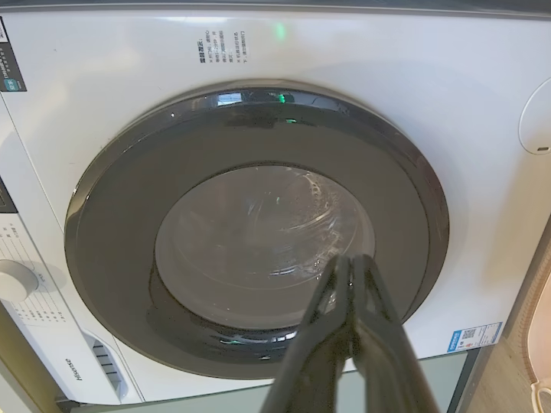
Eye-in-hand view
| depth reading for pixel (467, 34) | 39 centimeters |
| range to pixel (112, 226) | 48 centimeters |
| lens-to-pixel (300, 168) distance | 46 centimeters |
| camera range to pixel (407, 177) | 44 centimeters |
